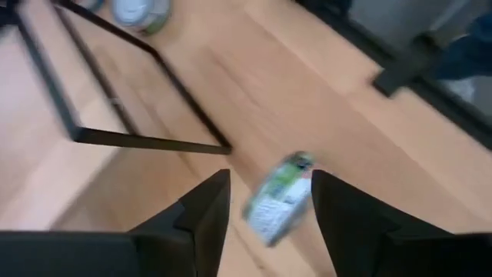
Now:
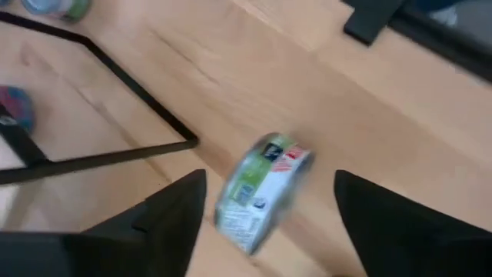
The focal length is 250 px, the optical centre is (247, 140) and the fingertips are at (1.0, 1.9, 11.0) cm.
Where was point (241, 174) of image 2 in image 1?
[275, 176]
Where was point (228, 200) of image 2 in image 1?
[264, 194]
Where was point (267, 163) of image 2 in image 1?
[298, 171]
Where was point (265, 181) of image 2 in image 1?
[295, 184]
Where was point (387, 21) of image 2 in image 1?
[407, 82]
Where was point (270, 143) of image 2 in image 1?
[301, 157]
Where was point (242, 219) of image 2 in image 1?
[272, 210]
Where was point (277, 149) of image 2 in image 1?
[308, 162]
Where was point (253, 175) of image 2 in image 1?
[285, 179]
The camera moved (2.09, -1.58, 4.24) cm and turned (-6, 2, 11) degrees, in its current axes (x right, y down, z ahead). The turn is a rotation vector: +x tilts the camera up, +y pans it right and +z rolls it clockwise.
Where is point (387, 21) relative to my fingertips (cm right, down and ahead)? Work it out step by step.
Match in image 1: (407, 82)
Lens distortion: small
With the camera's turn undone = (407, 82) rotated by (6, -2, -11) degrees = (384, 26)
Parallax in y = 26 − 21 = 5 px, too small to triangulate
Depth by eye ≈ 18.5 cm
Right of the camera ≈ 10.5 cm
Down from the camera ≈ -9.0 cm
From the fingertips = (right, down, depth) − fingertips = (10.5, -9.0, 18.5) − (1.0, 1.9, 11.0) = (9.5, -10.9, 7.5) cm
Would the fingertips close on that exact spot? no
